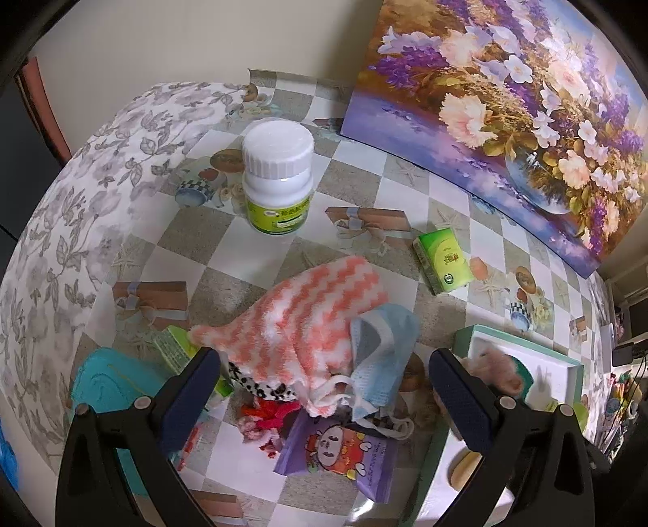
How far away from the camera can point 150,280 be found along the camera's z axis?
0.202 m

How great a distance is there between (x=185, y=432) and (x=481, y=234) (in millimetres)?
360

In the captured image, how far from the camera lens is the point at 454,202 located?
295 mm

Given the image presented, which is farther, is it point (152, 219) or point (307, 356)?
point (152, 219)

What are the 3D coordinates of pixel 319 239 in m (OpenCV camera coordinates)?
(-0.004, -0.039, 0.244)

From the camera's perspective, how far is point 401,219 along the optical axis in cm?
26.8

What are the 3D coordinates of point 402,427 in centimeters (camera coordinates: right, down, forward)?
(7.2, 13.5, 18.9)

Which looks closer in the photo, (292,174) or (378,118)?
(292,174)

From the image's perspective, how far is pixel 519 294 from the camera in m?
0.261

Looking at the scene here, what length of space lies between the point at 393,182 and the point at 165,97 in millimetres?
468

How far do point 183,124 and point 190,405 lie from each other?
1.299 feet

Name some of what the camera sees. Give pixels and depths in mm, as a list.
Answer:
- striped cloth (308,316): 161 mm

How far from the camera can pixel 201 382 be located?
0.084 metres

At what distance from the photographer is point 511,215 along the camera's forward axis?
305 millimetres

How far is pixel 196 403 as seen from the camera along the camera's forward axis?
0.078 meters

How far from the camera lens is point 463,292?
0.812 ft

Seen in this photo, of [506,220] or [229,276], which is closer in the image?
[229,276]

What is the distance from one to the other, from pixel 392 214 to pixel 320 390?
205 millimetres
